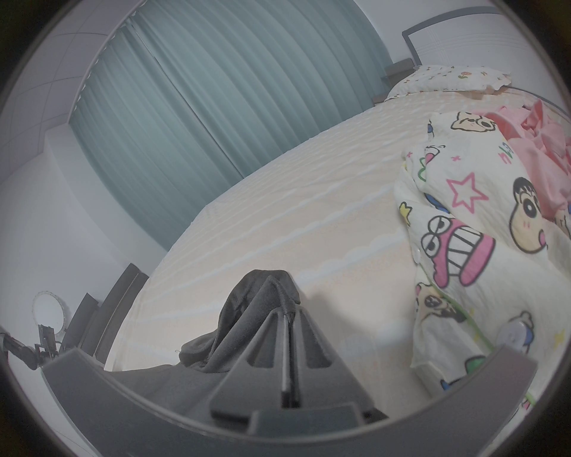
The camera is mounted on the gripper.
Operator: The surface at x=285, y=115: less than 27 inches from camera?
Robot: no
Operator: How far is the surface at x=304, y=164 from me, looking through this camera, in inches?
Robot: About 18.5 inches from the camera.
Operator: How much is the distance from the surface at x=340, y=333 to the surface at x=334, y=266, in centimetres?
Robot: My estimate is 6.4 centimetres.
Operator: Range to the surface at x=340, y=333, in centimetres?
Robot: Roughly 9.9 centimetres.
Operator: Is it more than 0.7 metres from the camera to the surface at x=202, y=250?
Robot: no
